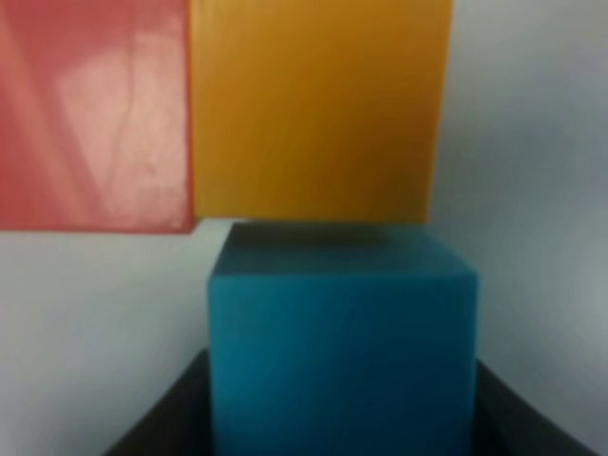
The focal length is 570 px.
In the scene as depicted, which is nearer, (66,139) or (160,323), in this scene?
(66,139)

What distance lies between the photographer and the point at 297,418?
0.091 metres

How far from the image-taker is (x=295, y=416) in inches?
3.57

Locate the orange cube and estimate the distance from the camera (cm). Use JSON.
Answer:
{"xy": [318, 109], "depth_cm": 9.2}

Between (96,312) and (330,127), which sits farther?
(96,312)

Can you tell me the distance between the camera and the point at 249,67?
0.295 ft

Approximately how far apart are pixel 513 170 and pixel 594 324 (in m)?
0.042

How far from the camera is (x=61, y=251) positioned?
0.425ft

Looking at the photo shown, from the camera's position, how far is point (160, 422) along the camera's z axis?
0.295 feet

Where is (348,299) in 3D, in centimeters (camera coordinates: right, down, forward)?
(0.7, 1.0, 8.7)

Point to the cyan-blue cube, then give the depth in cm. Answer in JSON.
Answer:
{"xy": [341, 332], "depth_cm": 8.8}

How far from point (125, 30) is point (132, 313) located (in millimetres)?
67

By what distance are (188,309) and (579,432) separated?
8.3cm

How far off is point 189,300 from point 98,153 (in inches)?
1.98

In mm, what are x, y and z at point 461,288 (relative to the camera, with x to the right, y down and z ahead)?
(24, 9, 88)

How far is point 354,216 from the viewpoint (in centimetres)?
9.5

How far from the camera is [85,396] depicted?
0.334 ft

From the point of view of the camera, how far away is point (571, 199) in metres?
0.134
